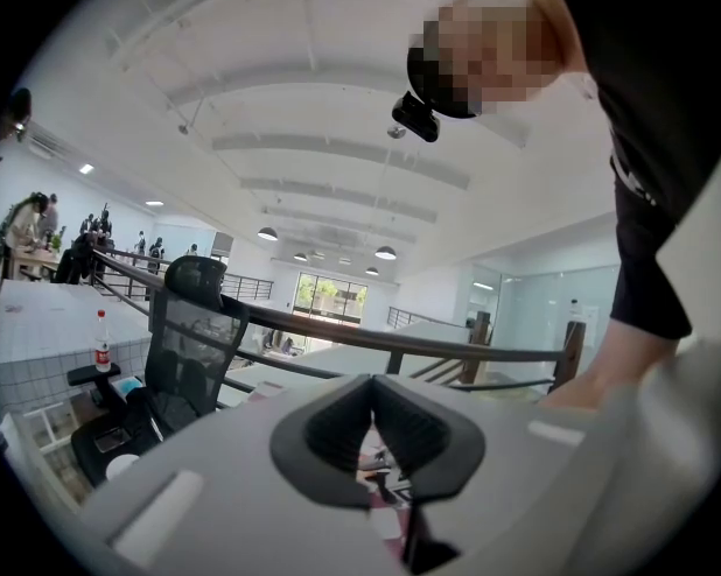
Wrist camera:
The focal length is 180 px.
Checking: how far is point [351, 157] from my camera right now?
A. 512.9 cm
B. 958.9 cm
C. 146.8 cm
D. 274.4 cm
D.
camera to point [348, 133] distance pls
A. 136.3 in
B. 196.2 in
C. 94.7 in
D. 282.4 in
C.
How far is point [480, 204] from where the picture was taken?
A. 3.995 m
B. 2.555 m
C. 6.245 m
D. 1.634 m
B.
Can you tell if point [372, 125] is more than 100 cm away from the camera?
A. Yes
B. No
A.
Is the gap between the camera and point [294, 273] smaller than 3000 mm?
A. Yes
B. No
B.
